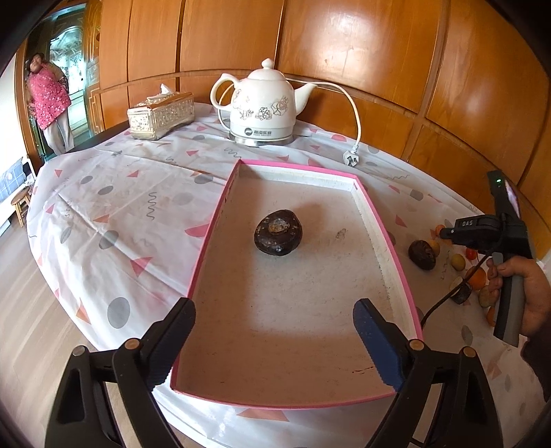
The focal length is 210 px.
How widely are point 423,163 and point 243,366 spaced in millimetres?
575

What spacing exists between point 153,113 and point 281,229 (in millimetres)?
459

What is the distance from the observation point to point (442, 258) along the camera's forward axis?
10.07 inches

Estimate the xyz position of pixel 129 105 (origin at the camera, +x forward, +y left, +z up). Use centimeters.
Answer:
(68.0, 68.7, 63.9)

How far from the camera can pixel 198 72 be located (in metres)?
0.499

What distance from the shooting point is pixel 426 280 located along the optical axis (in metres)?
0.219

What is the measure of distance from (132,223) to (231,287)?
162mm

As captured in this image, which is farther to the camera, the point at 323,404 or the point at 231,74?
the point at 231,74

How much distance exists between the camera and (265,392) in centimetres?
12.4

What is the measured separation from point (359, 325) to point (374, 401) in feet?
0.315

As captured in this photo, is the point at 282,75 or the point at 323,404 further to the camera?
the point at 282,75

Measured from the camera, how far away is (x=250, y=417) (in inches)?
4.43

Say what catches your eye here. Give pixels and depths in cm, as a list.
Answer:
- pink box [203,255]: 17.6 cm

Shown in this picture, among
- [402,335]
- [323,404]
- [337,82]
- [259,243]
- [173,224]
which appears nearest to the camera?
[402,335]

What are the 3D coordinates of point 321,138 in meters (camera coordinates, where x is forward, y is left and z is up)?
(0.473, -0.118, 0.251)

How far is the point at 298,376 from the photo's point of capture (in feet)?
0.440

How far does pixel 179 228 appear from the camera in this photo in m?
0.229

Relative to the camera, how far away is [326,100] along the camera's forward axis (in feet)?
1.424
